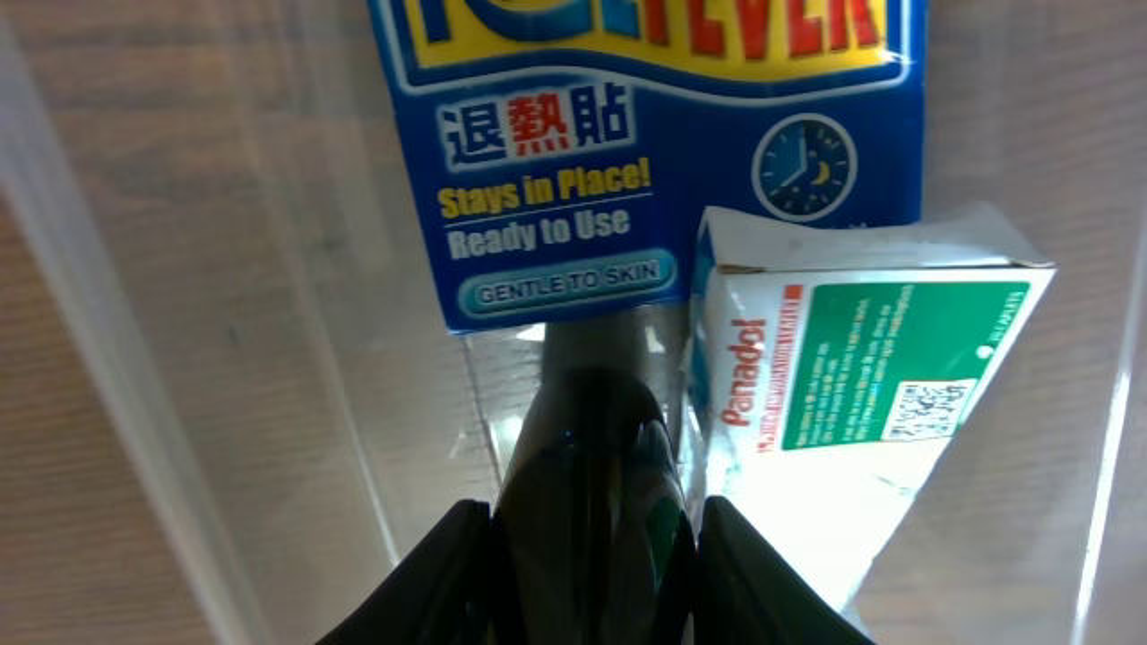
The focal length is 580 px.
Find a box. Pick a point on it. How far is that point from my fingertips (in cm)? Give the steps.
Where the fingertips would meet: at (571, 530), depth ≈ 9.5 cm
Box: at (603, 115), depth ≈ 11.1 cm
Forward = object depth - fingertip depth = 11.1 - 9.5 = 1.6 cm
Right of the fingertips ≈ 0.6 cm
Down from the fingertips ≈ -7.3 cm
Distance = √(forward² + right² + down²) = √(1.6² + 0.6² + (-7.3)²) = 7.5 cm
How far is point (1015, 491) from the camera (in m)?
0.18
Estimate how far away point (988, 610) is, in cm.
19.2
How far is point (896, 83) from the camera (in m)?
0.11
